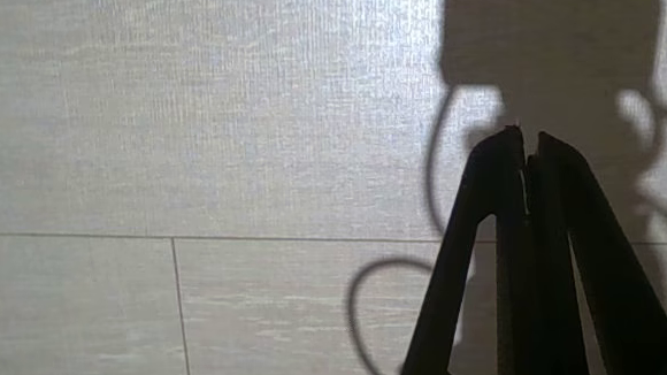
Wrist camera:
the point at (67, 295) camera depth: 56.8 centimeters
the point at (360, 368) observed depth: 54.2 centimeters
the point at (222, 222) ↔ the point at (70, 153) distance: 10.9 centimeters
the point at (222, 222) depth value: 52.6 centimeters
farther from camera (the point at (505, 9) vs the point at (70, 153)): the point at (70, 153)
